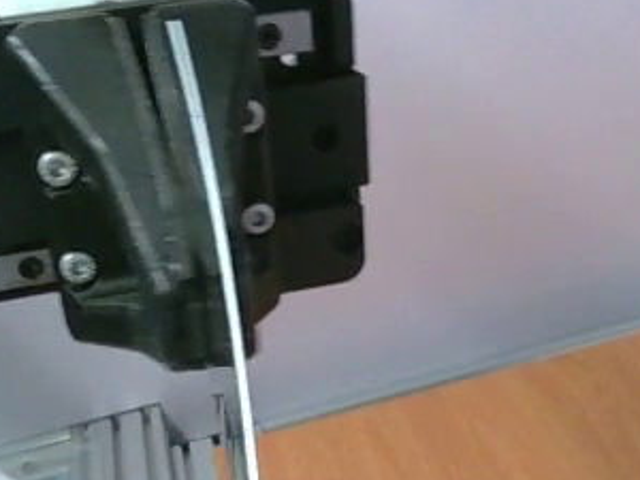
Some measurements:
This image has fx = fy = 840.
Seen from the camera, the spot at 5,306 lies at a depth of 714 millimeters.
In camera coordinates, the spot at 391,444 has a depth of 707 millimeters.
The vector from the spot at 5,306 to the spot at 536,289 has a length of 498 millimeters.
